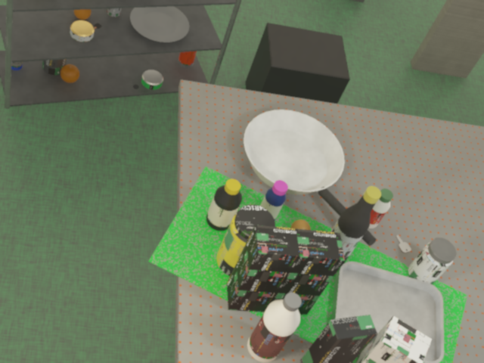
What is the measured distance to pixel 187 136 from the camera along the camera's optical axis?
170.8 centimetres

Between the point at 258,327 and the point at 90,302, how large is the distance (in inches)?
44.90

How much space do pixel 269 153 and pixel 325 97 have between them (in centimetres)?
123.9

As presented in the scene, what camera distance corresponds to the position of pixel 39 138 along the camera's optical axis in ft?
8.929

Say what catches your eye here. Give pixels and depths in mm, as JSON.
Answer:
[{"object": "bottle", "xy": [274, 328], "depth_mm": 1317}]

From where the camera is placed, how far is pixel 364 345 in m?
1.347

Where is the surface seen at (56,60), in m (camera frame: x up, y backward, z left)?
(0.458, -2.850, 0.705)

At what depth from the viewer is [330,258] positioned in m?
1.332

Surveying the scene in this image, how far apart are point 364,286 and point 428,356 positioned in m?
0.189

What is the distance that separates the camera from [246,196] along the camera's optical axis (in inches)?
64.75

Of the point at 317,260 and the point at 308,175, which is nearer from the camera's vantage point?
the point at 317,260

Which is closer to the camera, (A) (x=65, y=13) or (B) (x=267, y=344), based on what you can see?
(B) (x=267, y=344)

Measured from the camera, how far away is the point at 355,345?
1330 millimetres

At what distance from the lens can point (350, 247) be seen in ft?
5.019

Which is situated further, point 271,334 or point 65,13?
point 65,13

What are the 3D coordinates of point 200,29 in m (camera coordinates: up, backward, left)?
(0.596, -2.949, 0.162)

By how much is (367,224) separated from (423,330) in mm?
263

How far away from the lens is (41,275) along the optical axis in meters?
2.395
